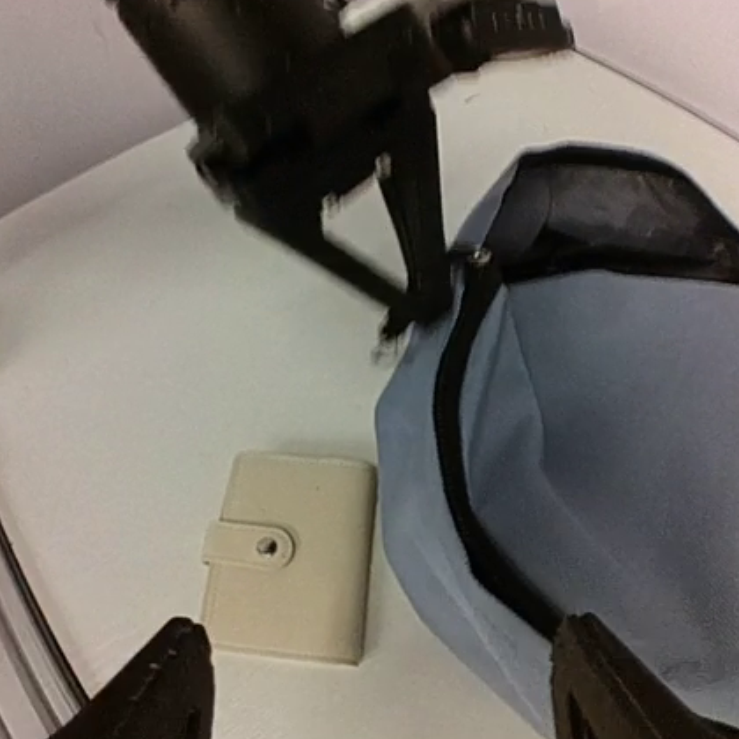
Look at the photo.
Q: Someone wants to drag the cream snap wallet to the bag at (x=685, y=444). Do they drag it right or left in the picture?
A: right
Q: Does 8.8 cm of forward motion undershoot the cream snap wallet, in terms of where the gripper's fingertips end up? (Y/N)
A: Y
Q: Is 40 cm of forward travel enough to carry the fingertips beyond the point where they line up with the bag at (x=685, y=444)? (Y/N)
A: Y
